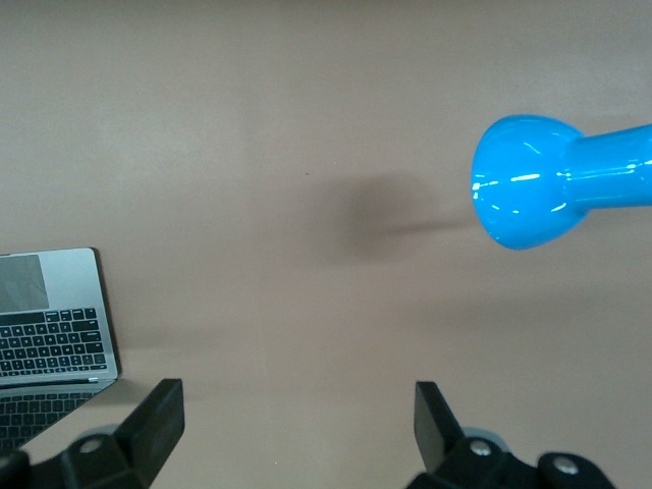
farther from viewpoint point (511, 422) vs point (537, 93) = point (511, 422)
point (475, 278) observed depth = 22.8in
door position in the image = door not found
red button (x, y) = not found
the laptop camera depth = 23.6in
